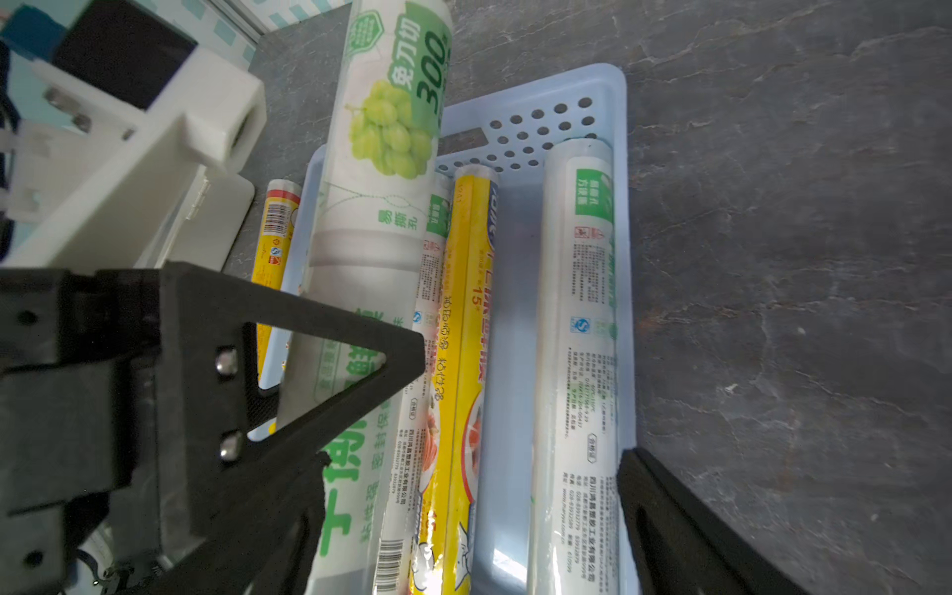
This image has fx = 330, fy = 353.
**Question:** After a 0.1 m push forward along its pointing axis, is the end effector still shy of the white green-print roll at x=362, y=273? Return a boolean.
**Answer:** False

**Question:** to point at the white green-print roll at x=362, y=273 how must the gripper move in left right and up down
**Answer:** Left 0.041 m, up 0.037 m

